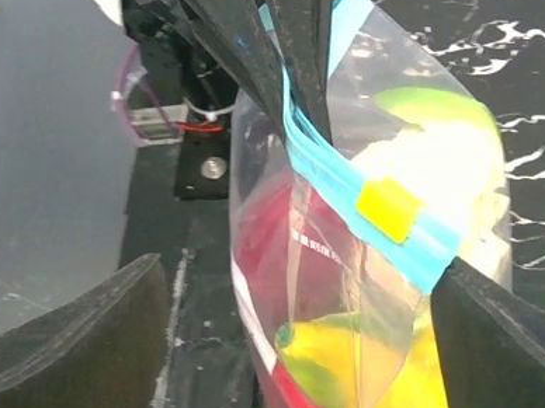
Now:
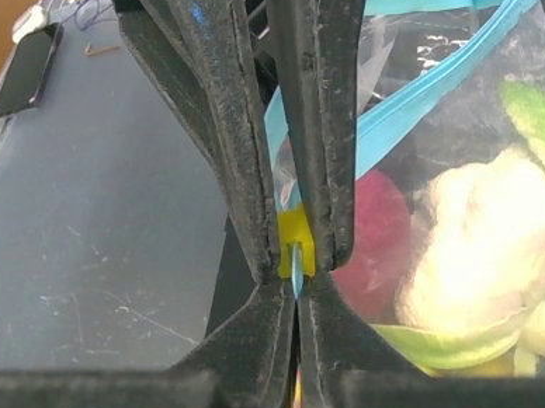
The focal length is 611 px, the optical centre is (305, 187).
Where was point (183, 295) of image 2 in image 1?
[81, 280]
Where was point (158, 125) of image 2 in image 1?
[44, 99]
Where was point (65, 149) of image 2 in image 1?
out of view
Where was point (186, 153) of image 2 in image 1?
[78, 131]
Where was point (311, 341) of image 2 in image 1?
on the gripper
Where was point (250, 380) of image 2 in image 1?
on the gripper
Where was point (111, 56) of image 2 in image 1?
out of view
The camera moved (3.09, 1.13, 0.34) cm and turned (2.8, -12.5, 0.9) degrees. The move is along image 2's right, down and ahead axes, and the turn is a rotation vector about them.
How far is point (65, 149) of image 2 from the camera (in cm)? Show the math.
In image 1: out of view, so can't triangulate
Depth ≈ 68.2 cm
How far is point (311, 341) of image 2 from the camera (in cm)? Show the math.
In image 1: it moves with the camera, so can't triangulate
Depth ≈ 9.1 cm
